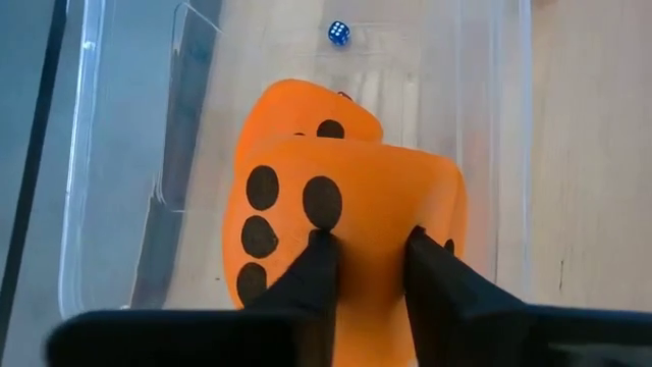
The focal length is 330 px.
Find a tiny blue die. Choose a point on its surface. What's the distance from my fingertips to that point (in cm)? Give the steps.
Where the fingertips would meet: at (359, 244), depth ≈ 11.0 cm
Tiny blue die: at (339, 33), depth ≈ 27.4 cm
Forward = object depth − fingertip depth = 27.4 − 11.0 = 16.4 cm
Right of the fingertips ≈ -0.1 cm
Down from the fingertips ≈ -14.7 cm
Distance = √(forward² + right² + down²) = √(16.4² + (-0.1)² + (-14.7)²) = 22.0 cm
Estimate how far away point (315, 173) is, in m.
0.10
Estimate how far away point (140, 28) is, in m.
0.30
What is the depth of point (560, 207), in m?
0.24
